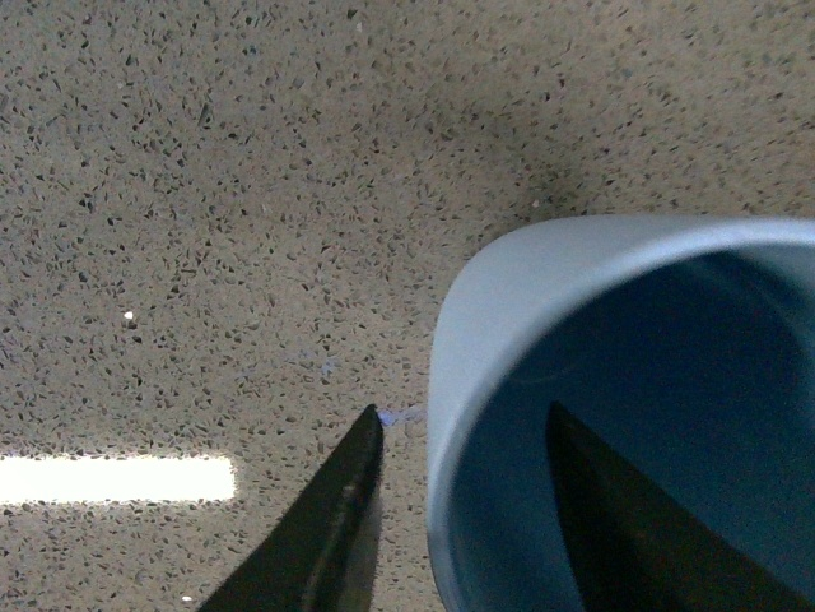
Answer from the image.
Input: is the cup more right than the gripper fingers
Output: yep
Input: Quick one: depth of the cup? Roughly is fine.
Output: 0.07 m
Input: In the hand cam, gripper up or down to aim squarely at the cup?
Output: up
